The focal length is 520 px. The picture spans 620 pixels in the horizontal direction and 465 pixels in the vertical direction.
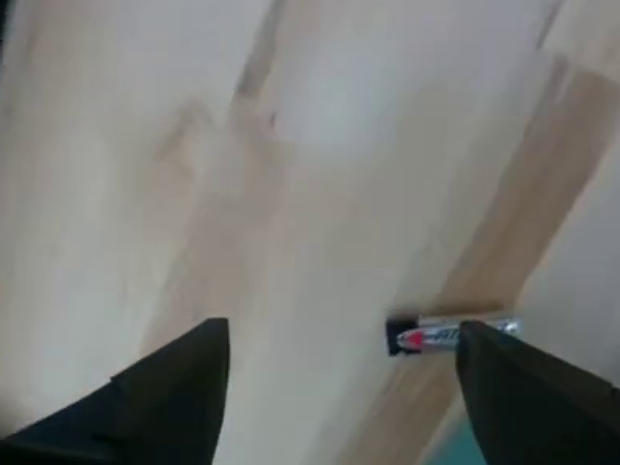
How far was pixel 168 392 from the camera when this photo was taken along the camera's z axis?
6.9 centimetres

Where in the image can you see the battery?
[451,334]

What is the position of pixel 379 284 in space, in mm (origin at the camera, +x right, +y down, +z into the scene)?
(28, 21, 209)

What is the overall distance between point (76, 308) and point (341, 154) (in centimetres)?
13.6

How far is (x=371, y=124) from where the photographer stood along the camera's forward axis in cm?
19.6

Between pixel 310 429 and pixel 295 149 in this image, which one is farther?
pixel 310 429

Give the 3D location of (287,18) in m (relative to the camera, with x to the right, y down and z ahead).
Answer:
(-0.008, -0.078, 0.191)

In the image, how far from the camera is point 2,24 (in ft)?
0.667

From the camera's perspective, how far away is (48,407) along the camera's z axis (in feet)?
0.787

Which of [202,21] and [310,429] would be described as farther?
[310,429]

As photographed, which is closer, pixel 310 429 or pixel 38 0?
pixel 38 0

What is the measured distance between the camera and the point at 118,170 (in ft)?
0.693

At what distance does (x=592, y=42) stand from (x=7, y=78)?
0.223m

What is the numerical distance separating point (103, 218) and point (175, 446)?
166mm

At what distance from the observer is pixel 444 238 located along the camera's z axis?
202 mm

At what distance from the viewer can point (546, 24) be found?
0.182 m

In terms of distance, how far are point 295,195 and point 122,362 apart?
0.112 meters

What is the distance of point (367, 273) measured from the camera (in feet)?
0.685
